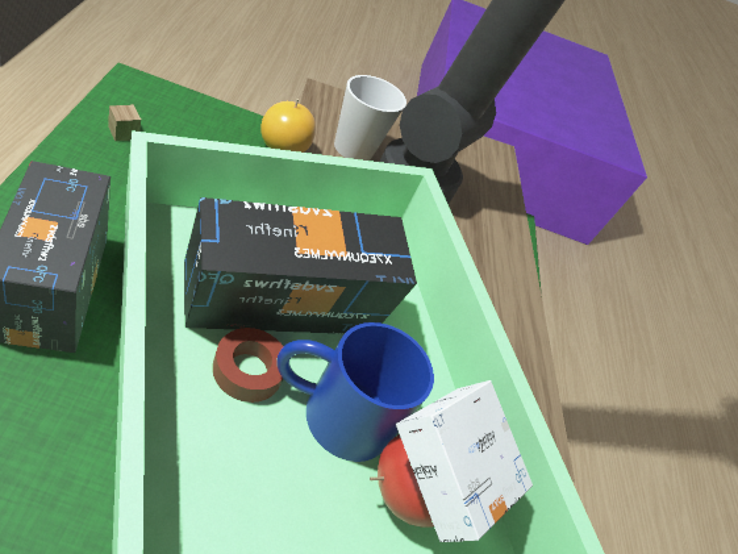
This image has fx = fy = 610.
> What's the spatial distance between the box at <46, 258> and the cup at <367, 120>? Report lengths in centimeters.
39.9
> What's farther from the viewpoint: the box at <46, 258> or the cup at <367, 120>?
cup
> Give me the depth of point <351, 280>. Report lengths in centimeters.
47.0
